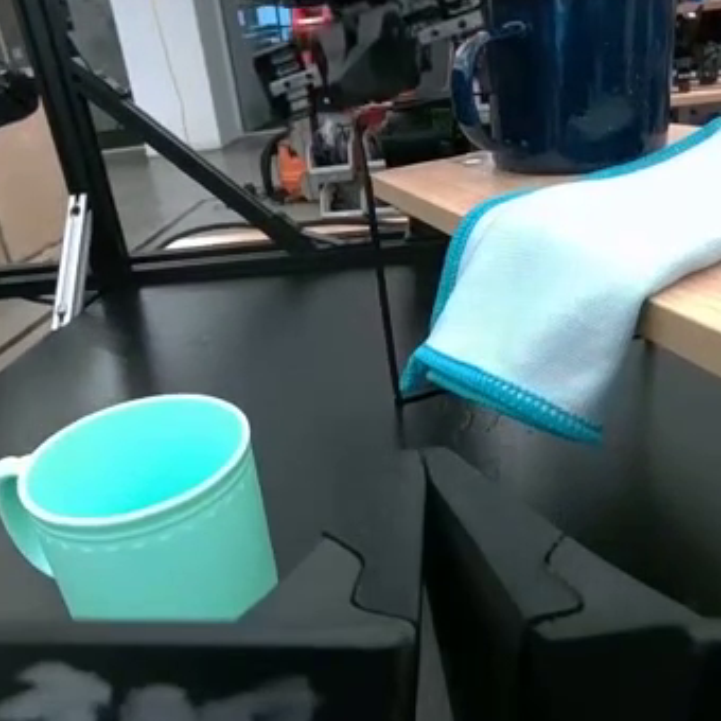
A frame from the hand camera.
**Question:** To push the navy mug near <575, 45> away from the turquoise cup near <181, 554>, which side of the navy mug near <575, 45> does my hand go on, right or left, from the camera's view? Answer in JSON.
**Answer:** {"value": "left"}

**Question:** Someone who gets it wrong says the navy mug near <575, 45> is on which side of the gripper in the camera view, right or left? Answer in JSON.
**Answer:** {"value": "left"}

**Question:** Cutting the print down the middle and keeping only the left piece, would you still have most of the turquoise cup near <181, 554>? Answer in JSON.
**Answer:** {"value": "yes"}

